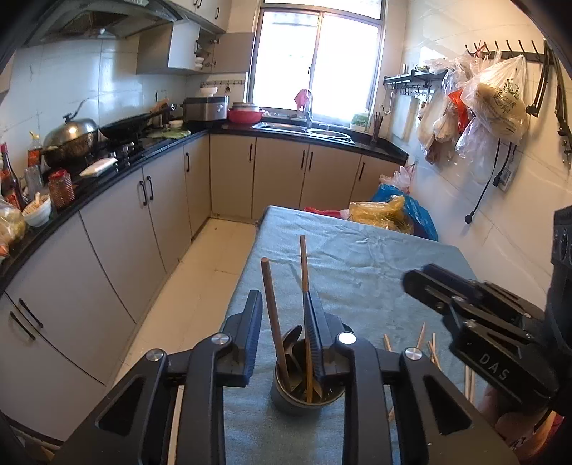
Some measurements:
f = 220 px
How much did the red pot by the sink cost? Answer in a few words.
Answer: Can't tell from the photo.
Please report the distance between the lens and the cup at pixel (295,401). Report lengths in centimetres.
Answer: About 17.0cm.
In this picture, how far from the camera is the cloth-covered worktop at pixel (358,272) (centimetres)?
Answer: About 47.0cm.
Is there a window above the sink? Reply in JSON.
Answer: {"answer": "yes"}
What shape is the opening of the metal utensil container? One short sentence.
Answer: Its opening is round.
